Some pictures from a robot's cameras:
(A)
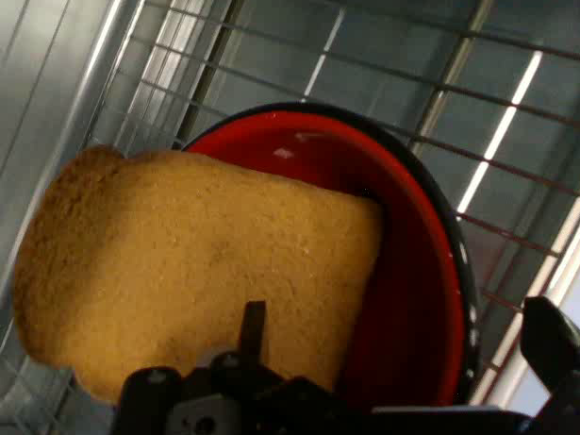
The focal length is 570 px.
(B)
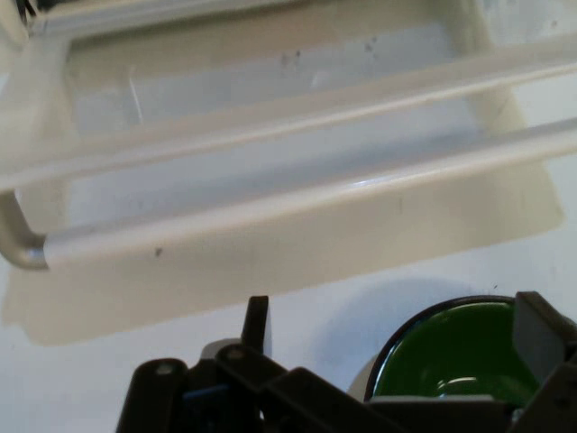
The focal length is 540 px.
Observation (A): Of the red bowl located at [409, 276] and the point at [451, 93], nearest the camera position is the red bowl located at [409, 276].
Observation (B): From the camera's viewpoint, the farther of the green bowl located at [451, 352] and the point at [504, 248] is the point at [504, 248].
